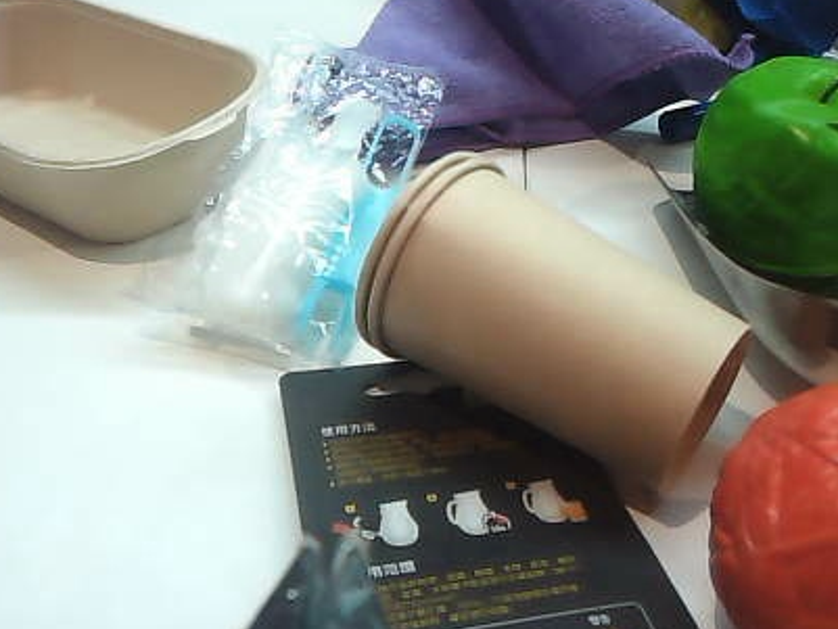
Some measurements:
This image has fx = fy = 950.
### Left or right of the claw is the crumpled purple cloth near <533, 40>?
right

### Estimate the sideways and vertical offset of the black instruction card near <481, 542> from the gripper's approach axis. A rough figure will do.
2 cm right / 12 cm down

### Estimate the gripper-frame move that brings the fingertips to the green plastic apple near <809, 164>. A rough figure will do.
14 cm right / 6 cm down / 22 cm forward

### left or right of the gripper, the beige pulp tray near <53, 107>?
left

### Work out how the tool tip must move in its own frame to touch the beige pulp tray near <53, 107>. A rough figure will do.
18 cm left / 11 cm down / 37 cm forward

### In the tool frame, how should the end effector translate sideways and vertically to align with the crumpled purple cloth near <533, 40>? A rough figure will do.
6 cm right / 7 cm down

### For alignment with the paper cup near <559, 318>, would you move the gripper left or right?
right

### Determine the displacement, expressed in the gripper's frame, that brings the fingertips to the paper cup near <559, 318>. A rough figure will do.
4 cm right / 7 cm down / 15 cm forward

